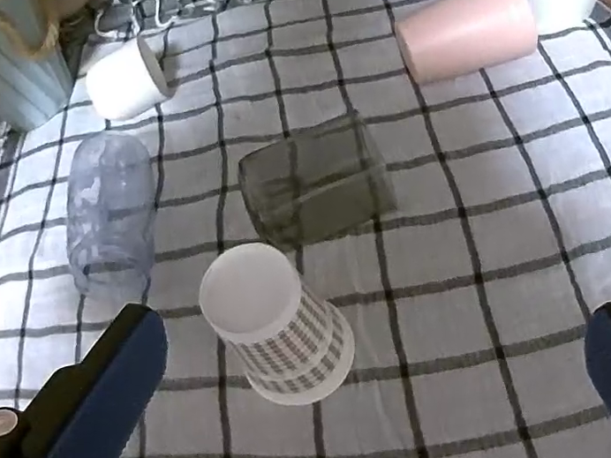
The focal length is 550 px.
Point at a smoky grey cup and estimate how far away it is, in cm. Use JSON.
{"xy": [318, 189], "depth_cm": 38.6}
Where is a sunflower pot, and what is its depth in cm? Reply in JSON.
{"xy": [13, 61], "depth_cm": 45.6}
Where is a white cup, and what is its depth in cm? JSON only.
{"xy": [128, 78], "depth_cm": 46.2}
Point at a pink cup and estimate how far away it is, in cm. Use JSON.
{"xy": [465, 30], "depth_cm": 42.7}
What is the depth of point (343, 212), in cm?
37.8
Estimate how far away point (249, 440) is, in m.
0.293
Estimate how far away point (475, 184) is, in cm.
39.3
